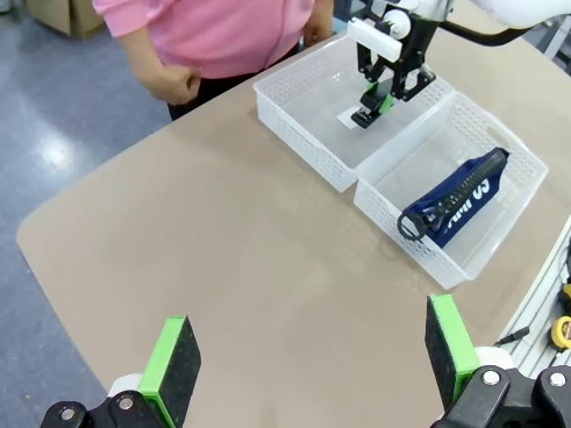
> How far is pixel (542, 329) beyond pixel (101, 188) as seen from the camera? Round it. Reply in plain English.
About 10 cm further away.
> Compute the depth of pixel (122, 341) in camera coordinates. Round it. Reply in plain English.
Roughly 49 cm from the viewpoint.
> I'd like the distance from the camera to the dark pouch located at (457, 194). Round it. Reply in plain English.
I'd say 54 cm.
> If I'm looking through this camera, how far away is pixel (13, 262)? Round it. Reply in plain English.
It's about 142 cm away.
> does pixel (559, 5) exceed 20 cm in distance from the camera
(yes/no)
yes
> Report the point-to-point distance between pixel (13, 262) and the dark pouch located at (457, 194). Round it. Reply in plain English.
That's roughly 158 cm.
> Estimate the camera's range to pixel (456, 44). Round it. Reply in plain English.
Looks like 87 cm.
> Could you check if pixel (242, 38) is closer to the camera than 57 cm? (yes/no)
no
